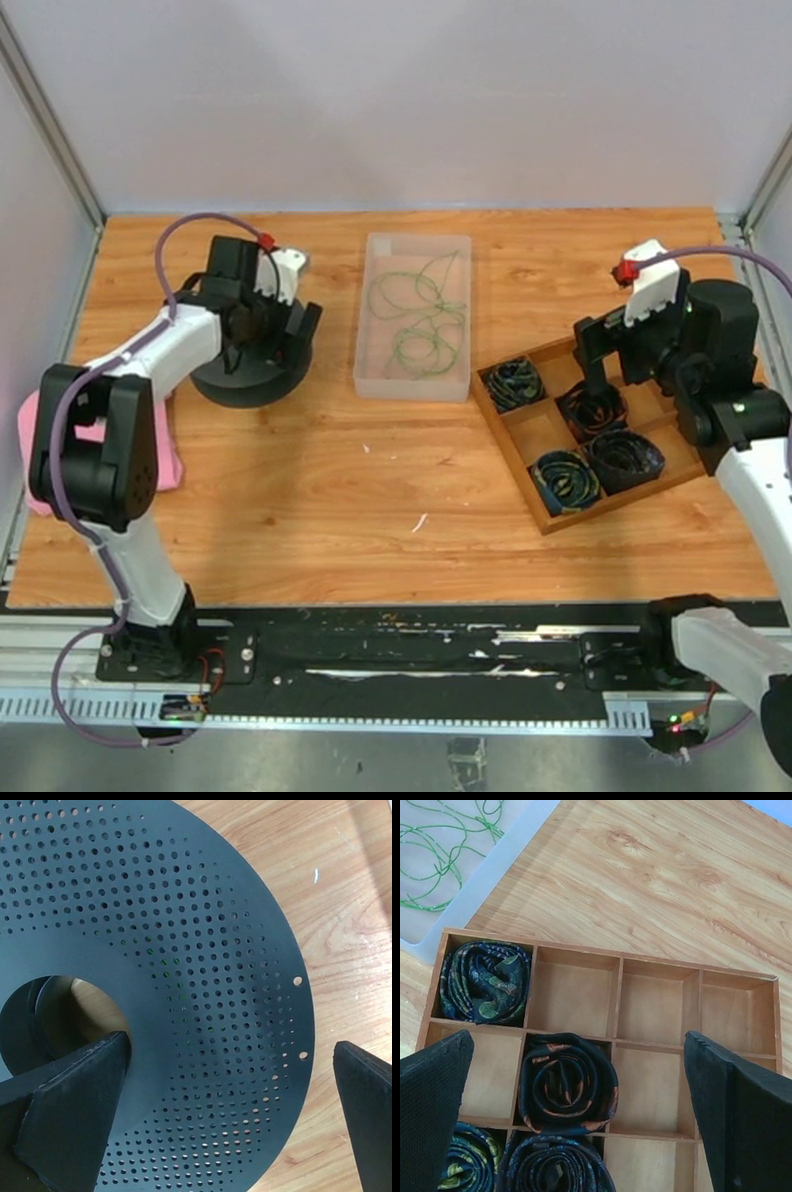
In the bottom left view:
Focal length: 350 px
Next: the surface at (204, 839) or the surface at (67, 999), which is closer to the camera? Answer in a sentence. For the surface at (204, 839) versus the surface at (67, 999), closer to the camera is the surface at (204, 839).
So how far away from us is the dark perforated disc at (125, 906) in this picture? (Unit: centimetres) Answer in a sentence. The estimated depth of the dark perforated disc at (125, 906) from the camera is 13.0 cm.
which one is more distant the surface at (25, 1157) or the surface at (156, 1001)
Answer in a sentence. Of the surface at (25, 1157) and the surface at (156, 1001), the one with the larger depth is the surface at (156, 1001).
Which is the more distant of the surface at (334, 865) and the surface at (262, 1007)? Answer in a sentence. Of the pair the surface at (334, 865) and the surface at (262, 1007), the one farther out is the surface at (334, 865).
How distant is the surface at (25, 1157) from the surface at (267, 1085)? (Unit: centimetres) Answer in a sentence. Between the surface at (267, 1085) and the surface at (25, 1157), the distance is 8.8 cm.
